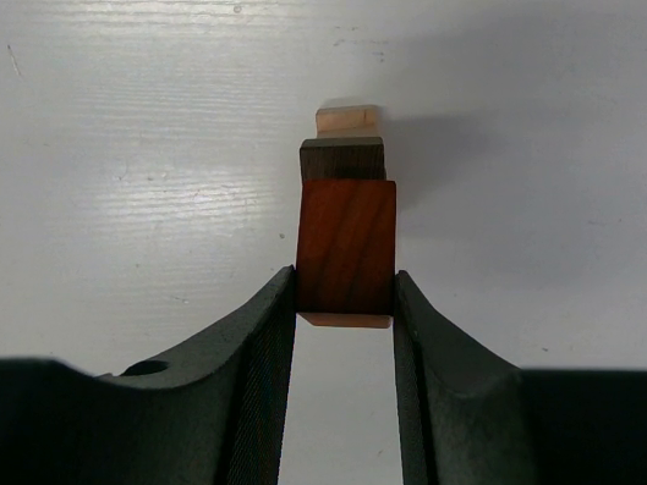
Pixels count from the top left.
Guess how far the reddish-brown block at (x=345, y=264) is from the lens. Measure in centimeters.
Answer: 14.0 cm
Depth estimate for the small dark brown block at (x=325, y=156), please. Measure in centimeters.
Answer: 16.8 cm
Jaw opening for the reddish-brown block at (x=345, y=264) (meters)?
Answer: 0.028 m
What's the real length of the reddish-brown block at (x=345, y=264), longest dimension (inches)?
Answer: 1.6 in
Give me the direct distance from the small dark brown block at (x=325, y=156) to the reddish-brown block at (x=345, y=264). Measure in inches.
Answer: 1.8 in
